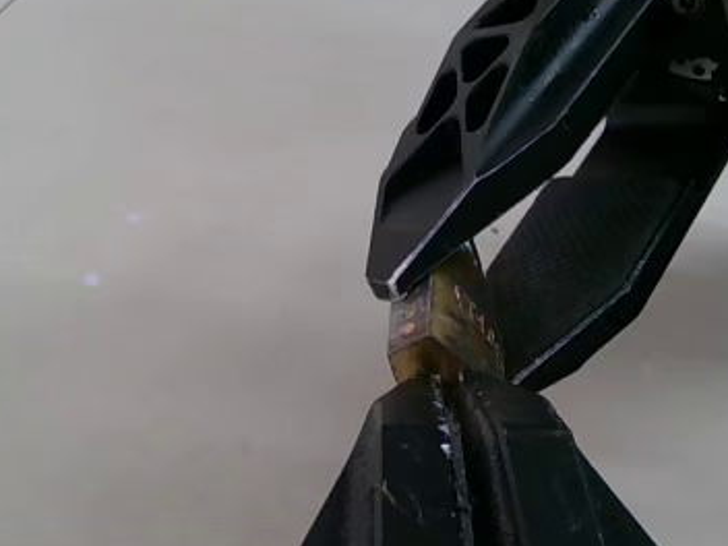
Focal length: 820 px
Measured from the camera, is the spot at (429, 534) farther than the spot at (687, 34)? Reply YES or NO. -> NO
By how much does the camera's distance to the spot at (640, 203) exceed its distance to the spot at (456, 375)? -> 4.0 centimetres more distance.
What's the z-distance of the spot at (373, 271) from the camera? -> 10.8 centimetres or so.
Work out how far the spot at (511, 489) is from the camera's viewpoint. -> It's 6.7 centimetres away.
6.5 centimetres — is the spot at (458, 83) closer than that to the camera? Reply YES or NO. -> NO
